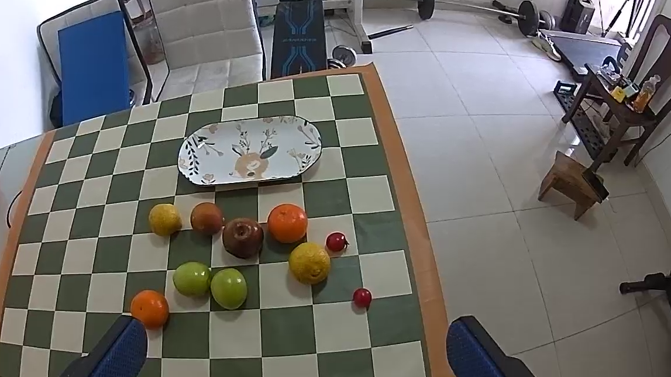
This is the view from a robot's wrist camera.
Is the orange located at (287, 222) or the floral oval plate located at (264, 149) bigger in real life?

The floral oval plate.

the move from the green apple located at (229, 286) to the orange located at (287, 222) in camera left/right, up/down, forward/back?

Right: 3 inches / up: 4 inches / forward: 2 inches.

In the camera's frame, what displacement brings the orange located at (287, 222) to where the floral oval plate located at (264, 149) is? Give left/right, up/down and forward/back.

Left: 2 inches / up: 5 inches / forward: 5 inches.

